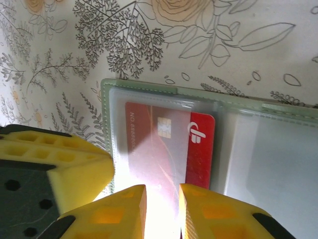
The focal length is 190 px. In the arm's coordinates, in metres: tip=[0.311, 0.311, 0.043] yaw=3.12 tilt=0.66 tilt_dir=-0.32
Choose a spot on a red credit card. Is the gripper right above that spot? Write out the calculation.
Red credit card: at (201, 149)
Spot straight below the gripper: (181, 177)
Gap right in the image ~ 0.012 m
Gap up in the image ~ 0.019 m
Image right, in the arm's axes = (cos(yaw), sin(yaw)) = (cos(3.12), sin(3.12)) = (-1.000, 0.022)
Image up, in the arm's axes = (-sin(yaw), cos(yaw)) = (-0.022, -1.000)
Move = gap right * image right + gap up * image up = 0.012 * (-1.000, 0.022) + 0.019 * (-0.022, -1.000) = (-0.012, -0.019) m
New position = tip + move = (0.311, 0.311) + (-0.012, -0.019) = (0.299, 0.292) m
Distance to move = sqrt((-0.012)**2 + (-0.019)**2) = 0.022 m
Lined up (within 0.02 m)? 0.022 >= 0.02, so no
